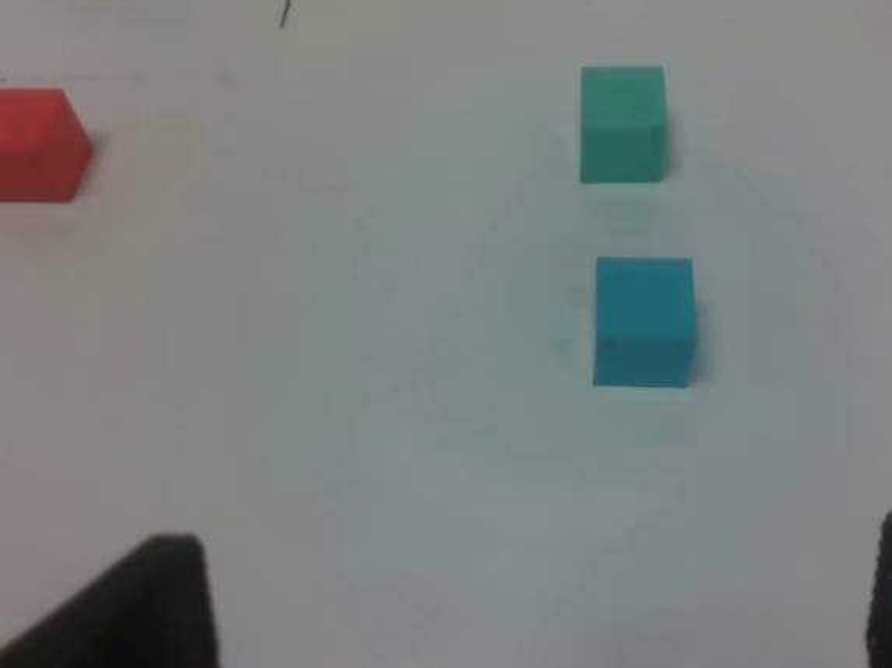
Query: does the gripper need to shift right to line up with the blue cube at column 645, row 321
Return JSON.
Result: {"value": true}
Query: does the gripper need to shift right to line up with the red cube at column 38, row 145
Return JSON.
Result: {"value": false}
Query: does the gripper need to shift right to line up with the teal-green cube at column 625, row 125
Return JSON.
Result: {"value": true}
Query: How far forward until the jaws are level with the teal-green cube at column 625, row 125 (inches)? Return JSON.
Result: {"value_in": 13.6}
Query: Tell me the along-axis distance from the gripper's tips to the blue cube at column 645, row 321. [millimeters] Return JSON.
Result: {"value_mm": 249}
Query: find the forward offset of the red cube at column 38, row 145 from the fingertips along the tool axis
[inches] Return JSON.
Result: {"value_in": 14.2}
